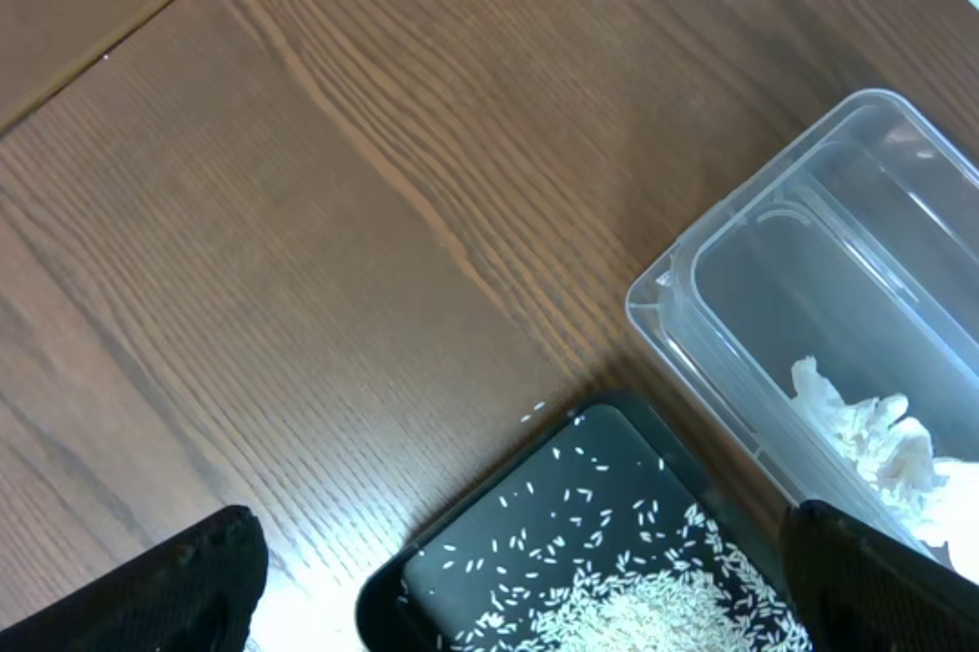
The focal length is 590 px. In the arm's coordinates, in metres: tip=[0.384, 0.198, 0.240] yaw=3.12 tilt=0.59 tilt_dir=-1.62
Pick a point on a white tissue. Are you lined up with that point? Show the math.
White tissue: at (952, 498)
Going straight down, the gripper lands at: (507, 440)
Error right in the image ≈ 0.228 m
Error up in the image ≈ -0.024 m
Image right, in the arm's axes = (cos(yaw), sin(yaw)) = (cos(3.12), sin(3.12)) = (-1.000, 0.022)
Image up, in the arm's axes = (-sin(yaw), cos(yaw)) = (-0.022, -1.000)
Move = error right × image right + error up × image up = 0.228 × (-1.000, 0.022) + (-0.024) × (-0.022, -1.000) = (-0.227, 0.029) m
Target = tip + move = (0.384, 0.198) + (-0.227, 0.029) = (0.157, 0.227) m
Length of the move = √((-0.227)² + 0.029²) = 0.229 m
Lined up (within 0.02 m)? 0.229 ≥ 0.02, so no
